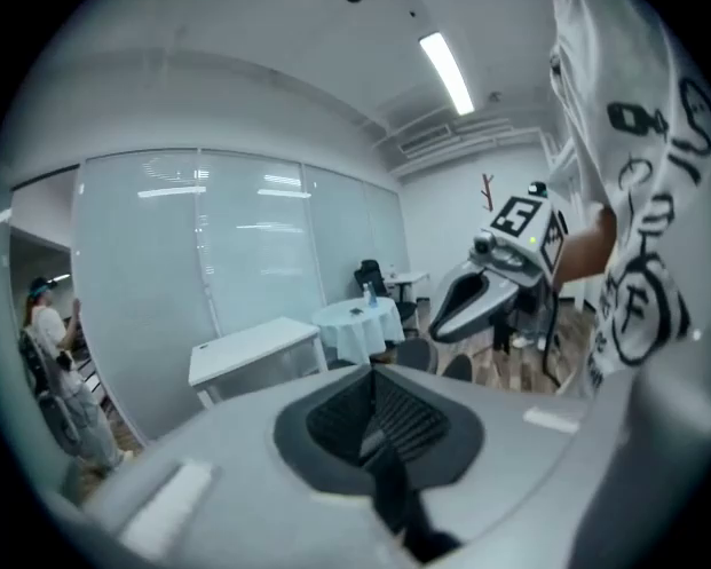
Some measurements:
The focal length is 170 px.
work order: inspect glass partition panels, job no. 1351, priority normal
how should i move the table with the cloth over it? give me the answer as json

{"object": "cloth-covered table", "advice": ["take the bottles and other items off first", "lift the cloth clear of the floor so nobody trips", "hold the table itself rather than the cloth"]}

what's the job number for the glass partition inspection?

job no. 1351

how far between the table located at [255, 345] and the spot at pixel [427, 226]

3.68m

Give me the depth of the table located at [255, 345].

1.11m

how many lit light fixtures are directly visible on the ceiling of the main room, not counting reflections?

just one

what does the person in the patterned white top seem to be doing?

they seem to be holding up or operating a hand-held gripper device, maybe to record demonstrations.

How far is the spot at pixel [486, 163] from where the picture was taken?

2.39m

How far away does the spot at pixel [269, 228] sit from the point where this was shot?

1.75m

